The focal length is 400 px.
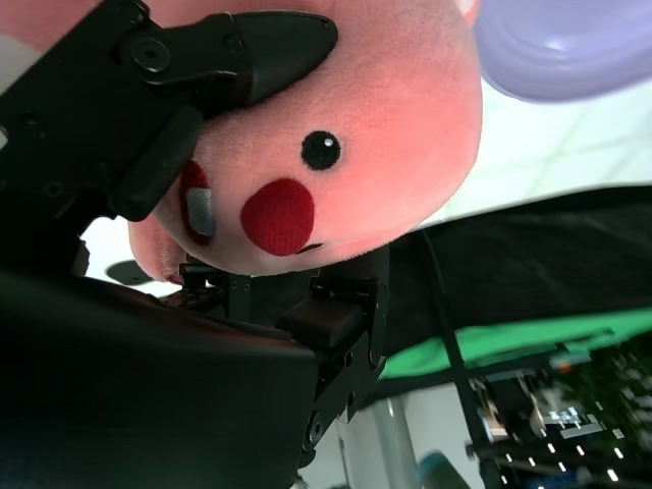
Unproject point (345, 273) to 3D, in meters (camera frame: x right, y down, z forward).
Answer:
(0.005, 0.008, 0.125)

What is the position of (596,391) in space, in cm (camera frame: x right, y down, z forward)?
(271.0, 146.1, 402.1)

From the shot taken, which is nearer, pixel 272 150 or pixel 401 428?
pixel 272 150

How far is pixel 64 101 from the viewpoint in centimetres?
6.0

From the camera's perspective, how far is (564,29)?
8.86 inches

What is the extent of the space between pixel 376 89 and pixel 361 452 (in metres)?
1.44

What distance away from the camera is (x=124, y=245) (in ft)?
1.17

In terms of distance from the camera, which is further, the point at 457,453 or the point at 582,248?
the point at 457,453

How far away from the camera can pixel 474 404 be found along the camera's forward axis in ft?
2.27

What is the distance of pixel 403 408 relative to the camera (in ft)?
4.44

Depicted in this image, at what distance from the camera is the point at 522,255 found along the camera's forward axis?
0.78m

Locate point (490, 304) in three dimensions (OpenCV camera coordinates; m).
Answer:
(0.305, 0.107, 0.757)

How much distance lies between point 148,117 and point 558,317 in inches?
33.39

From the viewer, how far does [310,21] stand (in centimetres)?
8.1

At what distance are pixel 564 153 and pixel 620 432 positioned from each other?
4786 mm

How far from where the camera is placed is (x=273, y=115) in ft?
0.27

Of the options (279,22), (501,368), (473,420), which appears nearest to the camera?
(279,22)

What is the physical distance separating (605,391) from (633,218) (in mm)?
4156

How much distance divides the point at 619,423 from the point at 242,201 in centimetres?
508.2

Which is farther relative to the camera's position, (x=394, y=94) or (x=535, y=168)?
(x=535, y=168)

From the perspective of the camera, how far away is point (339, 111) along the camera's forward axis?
85 mm

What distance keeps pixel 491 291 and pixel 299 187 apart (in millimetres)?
754

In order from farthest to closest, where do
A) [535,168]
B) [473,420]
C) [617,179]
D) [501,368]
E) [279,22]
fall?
[501,368] → [473,420] → [617,179] → [535,168] → [279,22]
